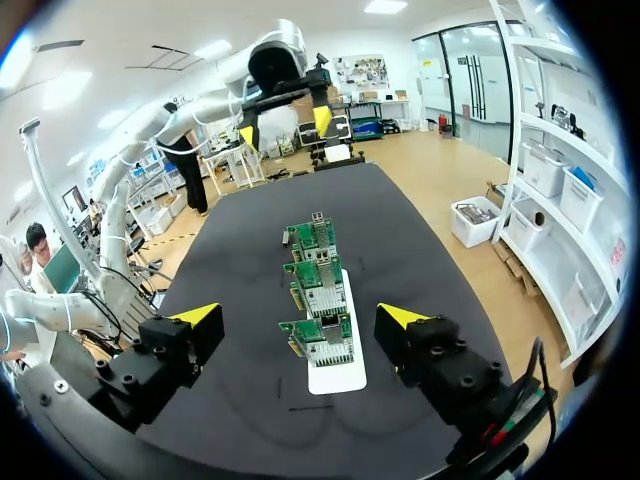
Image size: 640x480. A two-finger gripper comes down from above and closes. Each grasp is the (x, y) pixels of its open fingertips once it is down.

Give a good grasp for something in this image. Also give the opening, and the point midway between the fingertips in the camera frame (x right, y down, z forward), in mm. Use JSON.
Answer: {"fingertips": [[278, 340], [363, 329]], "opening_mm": 83, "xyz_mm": [11, 96, 183]}

